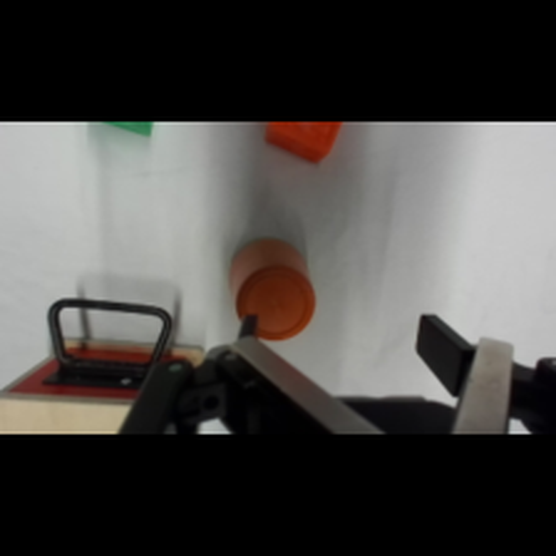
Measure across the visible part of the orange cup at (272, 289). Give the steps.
Actual size: about 5.8 cm
Endpoints: (236, 299), (308, 281)
Size in the image = sqrt((308 - 236)^2 + (299 - 281)^2) = 74 px
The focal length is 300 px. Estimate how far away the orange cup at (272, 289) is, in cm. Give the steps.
Distance from the camera = focal length * actual size / size in the image = 300 * 5.8 / 74 = 23.5 cm
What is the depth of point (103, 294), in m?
0.305
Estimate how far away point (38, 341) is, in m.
0.312
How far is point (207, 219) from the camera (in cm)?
29.6
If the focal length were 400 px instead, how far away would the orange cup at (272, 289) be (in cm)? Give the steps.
Distance from the camera = focal length * actual size / size in the image = 400 * 5.8 / 74 = 31.4 cm
